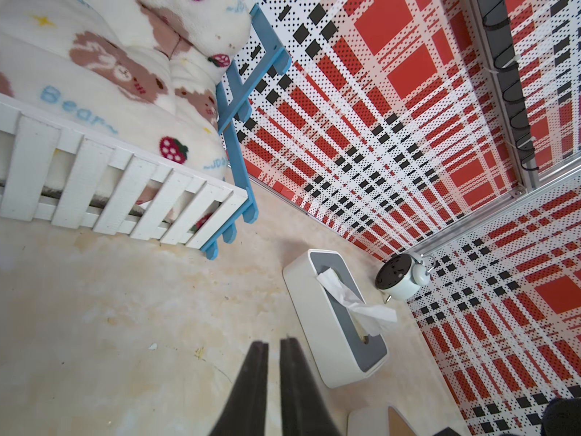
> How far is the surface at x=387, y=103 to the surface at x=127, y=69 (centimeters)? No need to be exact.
46 cm
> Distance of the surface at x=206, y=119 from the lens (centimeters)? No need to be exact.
It's 30 cm away.
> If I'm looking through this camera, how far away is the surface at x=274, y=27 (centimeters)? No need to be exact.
That's 38 cm.
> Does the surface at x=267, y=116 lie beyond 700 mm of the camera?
no
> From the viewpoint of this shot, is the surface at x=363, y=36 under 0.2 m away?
no
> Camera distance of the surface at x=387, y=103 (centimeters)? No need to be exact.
It's roughly 52 cm from the lens.
